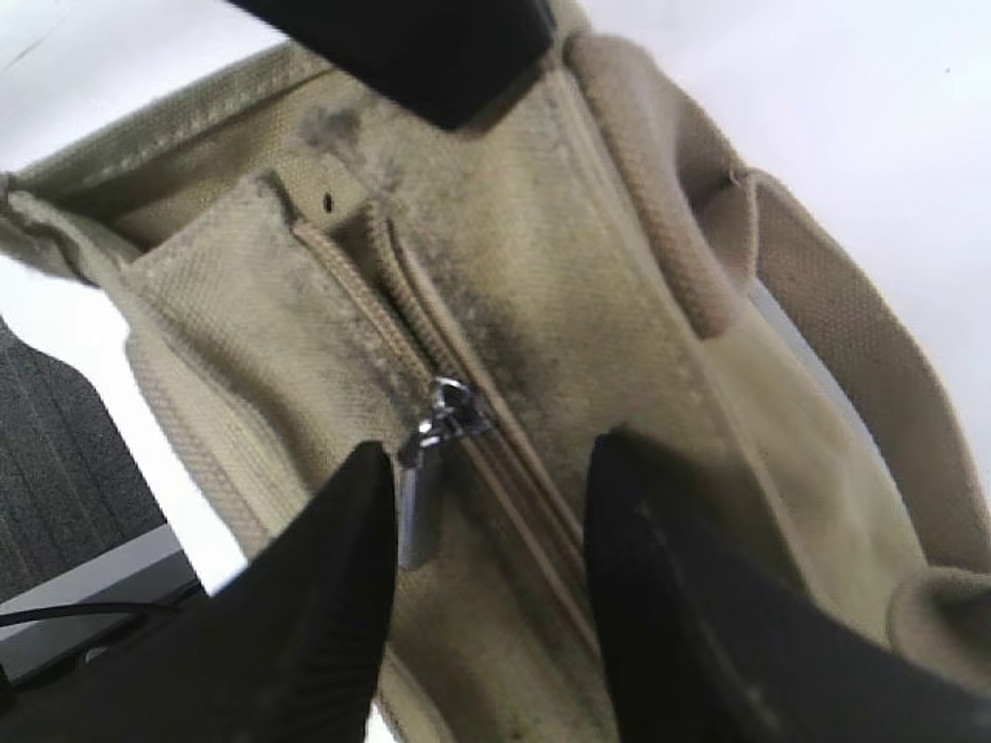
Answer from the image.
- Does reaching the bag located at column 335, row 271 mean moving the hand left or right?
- left
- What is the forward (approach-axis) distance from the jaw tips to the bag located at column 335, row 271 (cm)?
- 2.2 centimeters
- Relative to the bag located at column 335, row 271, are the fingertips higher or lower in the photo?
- lower
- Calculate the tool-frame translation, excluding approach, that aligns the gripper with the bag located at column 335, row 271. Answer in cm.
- 2.6 centimeters left, then 3.1 centimeters up
